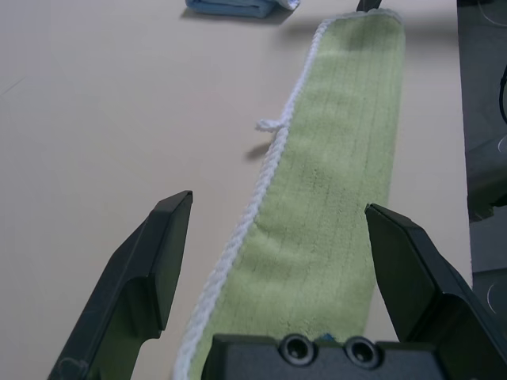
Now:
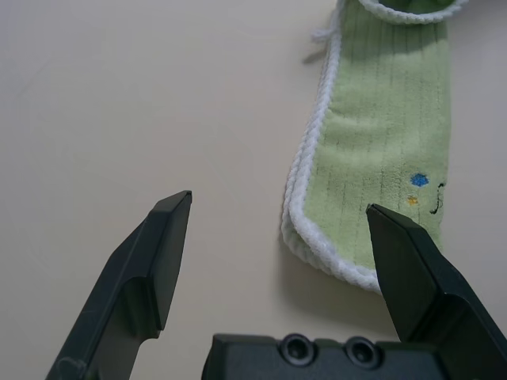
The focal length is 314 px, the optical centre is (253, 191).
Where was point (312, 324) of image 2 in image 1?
hidden
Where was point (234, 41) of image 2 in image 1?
[203, 73]
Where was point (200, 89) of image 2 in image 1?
[168, 116]
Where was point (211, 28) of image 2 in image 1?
[183, 60]
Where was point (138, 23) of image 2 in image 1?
[113, 50]
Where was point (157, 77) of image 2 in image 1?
[127, 103]
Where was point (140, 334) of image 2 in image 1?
on the gripper
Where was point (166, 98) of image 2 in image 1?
[134, 124]
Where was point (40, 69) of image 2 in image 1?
[9, 87]
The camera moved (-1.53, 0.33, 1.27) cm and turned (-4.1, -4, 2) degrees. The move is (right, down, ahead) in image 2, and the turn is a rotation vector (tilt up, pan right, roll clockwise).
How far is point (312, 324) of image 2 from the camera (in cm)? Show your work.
In image 1: hidden, so can't triangulate
Estimated depth ≈ 18.9 cm
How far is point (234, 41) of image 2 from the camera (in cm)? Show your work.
In image 1: (203, 73)
Lens distortion: small
Without the rotation = (203, 73) rotated by (4.1, 4, -2) degrees = (220, 49)
Parallax in x = 220 - 234 = -14 px
Pixels from centre = 220 - 253 = -33 px
Depth = (focal length × move right - pixels from centre × move ahead) / parallax = (314 × (-1.53) - (-33) × 1.27) / (-14) = (-480.42 - (-41.91)) / (-14) = -438.51 / (-14) = 31.3 cm
